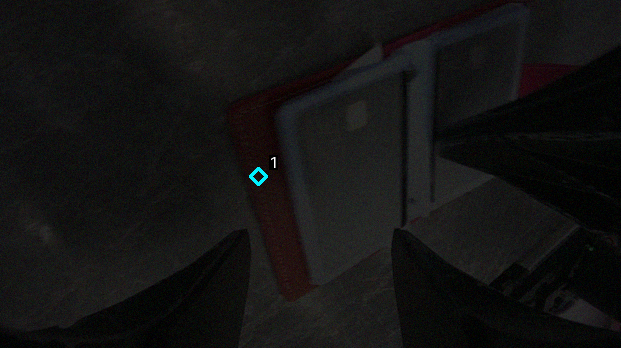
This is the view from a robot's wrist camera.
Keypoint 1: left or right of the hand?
left
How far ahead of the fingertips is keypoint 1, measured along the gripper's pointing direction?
24 millimetres
